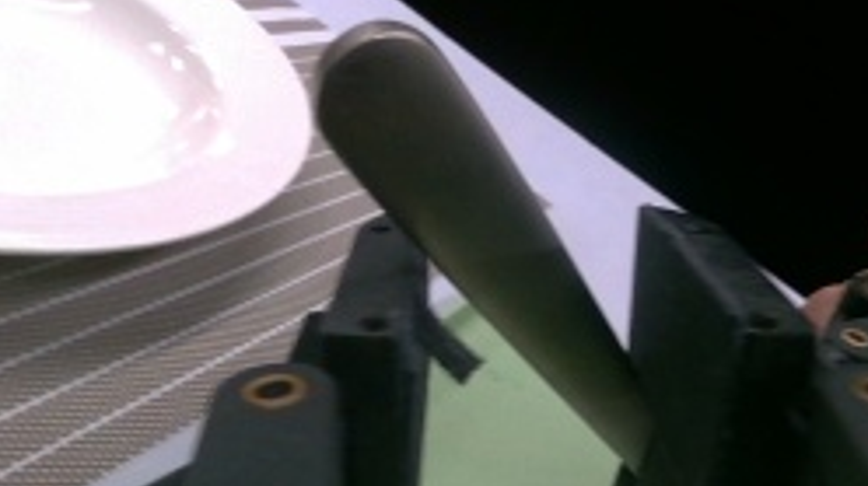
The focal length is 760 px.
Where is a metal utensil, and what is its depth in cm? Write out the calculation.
Position in the image: (484, 253)
Edge pixels: (450, 281), (545, 209)
Size in pixels = sqrt((545 - 450)^2 + (281 - 209)^2) = 119 px
Actual size ≈ 1.3 cm
Distance from the camera = focal length * actual size / size in pixels = 760 * 1.3 / 119 = 8.3 cm
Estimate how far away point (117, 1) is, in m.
0.295
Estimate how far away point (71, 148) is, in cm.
24.3
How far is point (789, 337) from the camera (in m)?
0.077
